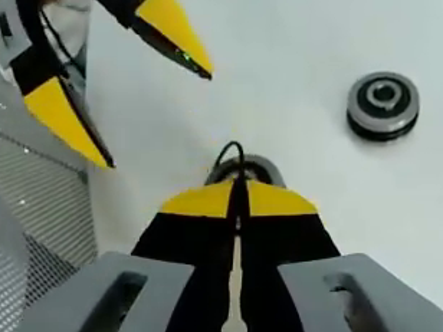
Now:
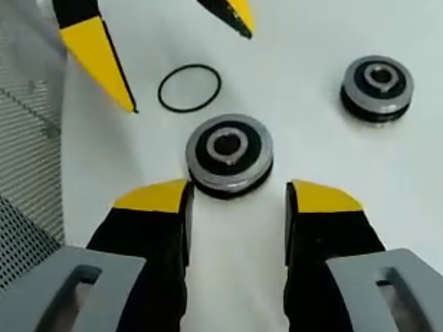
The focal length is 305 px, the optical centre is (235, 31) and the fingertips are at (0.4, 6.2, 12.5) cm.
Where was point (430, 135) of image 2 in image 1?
[440, 144]
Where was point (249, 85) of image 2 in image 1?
[248, 120]
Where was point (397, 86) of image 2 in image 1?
[402, 101]
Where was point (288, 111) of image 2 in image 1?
[294, 141]
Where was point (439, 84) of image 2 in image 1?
out of view
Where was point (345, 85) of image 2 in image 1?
[350, 109]
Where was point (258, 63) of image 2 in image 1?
[259, 97]
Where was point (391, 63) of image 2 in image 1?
[394, 78]
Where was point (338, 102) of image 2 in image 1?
[346, 127]
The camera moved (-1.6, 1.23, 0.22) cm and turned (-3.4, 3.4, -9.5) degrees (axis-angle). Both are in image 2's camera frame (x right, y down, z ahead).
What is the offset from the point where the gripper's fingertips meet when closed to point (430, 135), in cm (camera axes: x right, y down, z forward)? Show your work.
In image 1: (440, 144)
Lens distortion: significant, but it mostly cancels in the depth
With the camera's turn undone = (440, 144) rotated by (3.4, -3.4, 9.5) degrees = (392, 149)
Shift in x = 392 - 430 = -38 px
Pixels from centre = 392 - 235 = 157 px
Depth = (focal length * move right - pixels from centre * move ahead) / shift = (305 * (-1.6) - 157 * 0.22) / (-38) = (-488 - 34.54) / (-38) = -522.54 / (-38) = 13.8 cm
Right of the camera ≈ 11.0 cm
Down from the camera ≈ 5.8 cm
From the fingertips = (right, down, depth) - fingertips = (11.0, 5.8, 13.8) - (0.4, 6.2, 12.5) = (10.6, -0.4, 1.3) cm
Is that point where the fingertips would close? no
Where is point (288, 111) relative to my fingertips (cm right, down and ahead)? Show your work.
In image 1: (294, 141)
Lens distortion: small
With the camera's turn undone = (294, 141) rotated by (3.4, -3.4, 9.5) degrees = (258, 127)
Shift in x = 258 - 288 = -30 px
Pixels from centre = 258 - 235 = 23 px
Depth = (focal length * move right - pixels from centre * move ahead) / shift = (305 * (-1.6) - 23 * 0.22) / (-30) = (-488 - 5.06) / (-30) = -493.06 / (-30) = 16.4 cm
Right of the camera ≈ 3.0 cm
Down from the camera ≈ 4.5 cm
From the fingertips = (right, down, depth) - fingertips = (3.0, 4.5, 16.4) - (0.4, 6.2, 12.5) = (2.6, -1.7, 3.9) cm
Is that point where the fingertips would close? no
